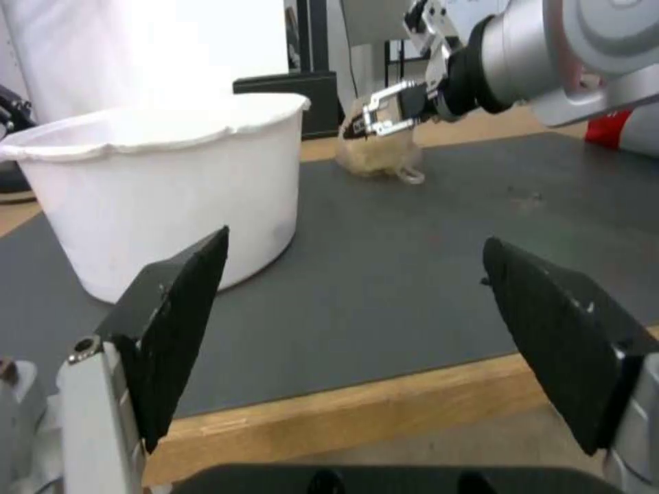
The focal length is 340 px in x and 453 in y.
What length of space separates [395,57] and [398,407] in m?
2.809

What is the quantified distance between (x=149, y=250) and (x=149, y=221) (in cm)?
1.7

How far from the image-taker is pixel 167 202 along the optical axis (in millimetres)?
212

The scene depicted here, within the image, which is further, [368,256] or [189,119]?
[189,119]

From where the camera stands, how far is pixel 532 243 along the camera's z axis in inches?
11.15

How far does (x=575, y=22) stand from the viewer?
0.738ft

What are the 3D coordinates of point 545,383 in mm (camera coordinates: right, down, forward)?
(62, 30, 95)

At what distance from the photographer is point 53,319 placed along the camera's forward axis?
9.23 inches

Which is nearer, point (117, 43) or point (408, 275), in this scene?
point (408, 275)

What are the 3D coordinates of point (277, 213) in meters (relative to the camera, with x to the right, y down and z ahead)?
(-0.042, -0.021, 0.275)

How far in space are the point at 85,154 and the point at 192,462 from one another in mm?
143

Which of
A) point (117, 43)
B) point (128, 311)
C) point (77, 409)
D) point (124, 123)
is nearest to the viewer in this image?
point (77, 409)

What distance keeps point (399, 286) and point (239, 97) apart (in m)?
0.258

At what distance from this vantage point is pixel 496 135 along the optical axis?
0.594 metres

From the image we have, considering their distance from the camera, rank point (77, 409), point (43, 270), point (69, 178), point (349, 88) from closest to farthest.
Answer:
1. point (77, 409)
2. point (69, 178)
3. point (43, 270)
4. point (349, 88)

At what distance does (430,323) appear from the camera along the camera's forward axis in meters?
0.213

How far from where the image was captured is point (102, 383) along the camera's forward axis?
0.067 m

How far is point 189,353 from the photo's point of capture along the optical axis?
102 mm

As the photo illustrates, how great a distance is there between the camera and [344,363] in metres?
0.190

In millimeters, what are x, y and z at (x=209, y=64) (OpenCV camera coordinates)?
(-265, -301, 732)

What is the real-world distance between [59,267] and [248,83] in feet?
1.405

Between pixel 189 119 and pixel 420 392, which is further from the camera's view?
pixel 189 119

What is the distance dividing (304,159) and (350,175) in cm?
12.1
